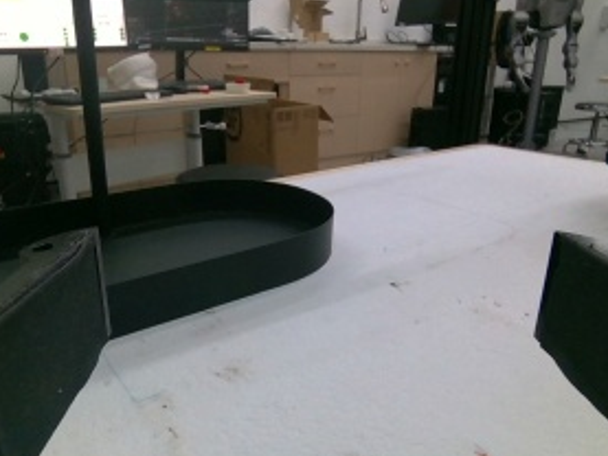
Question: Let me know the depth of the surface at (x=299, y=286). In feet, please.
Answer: 1.0

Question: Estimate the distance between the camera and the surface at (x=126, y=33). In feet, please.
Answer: 5.4

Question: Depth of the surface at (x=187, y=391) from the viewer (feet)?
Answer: 0.7

